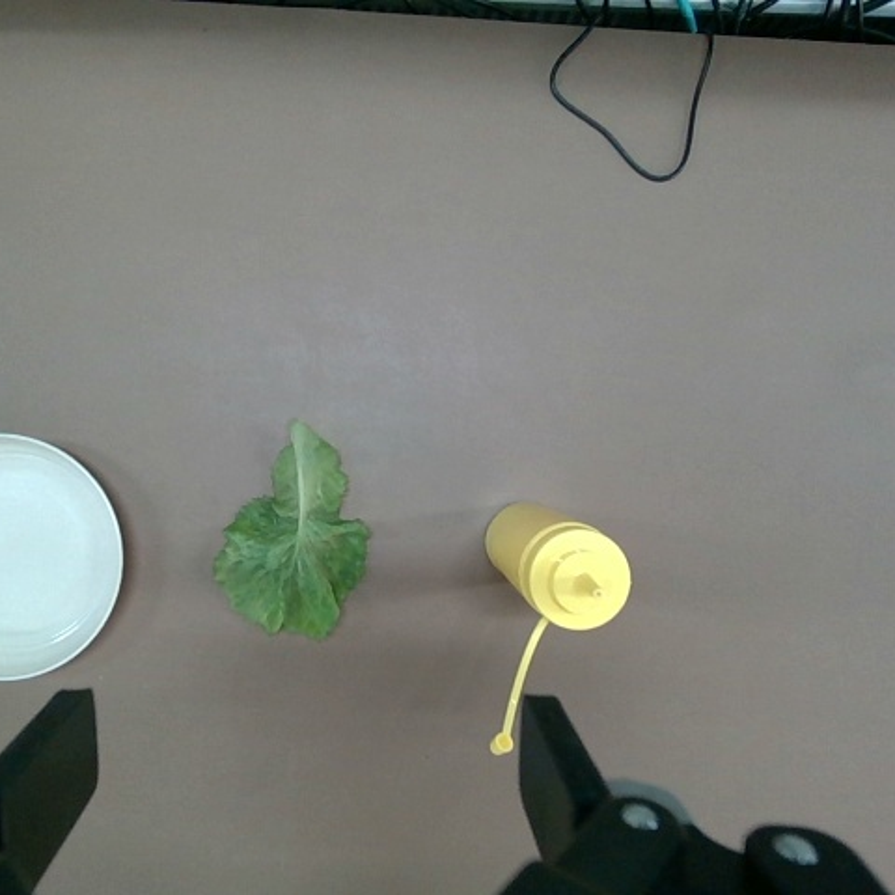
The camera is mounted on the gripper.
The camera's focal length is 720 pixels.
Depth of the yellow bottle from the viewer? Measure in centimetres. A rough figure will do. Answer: 42
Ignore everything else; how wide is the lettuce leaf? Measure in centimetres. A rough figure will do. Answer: 11
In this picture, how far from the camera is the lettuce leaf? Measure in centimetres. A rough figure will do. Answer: 58
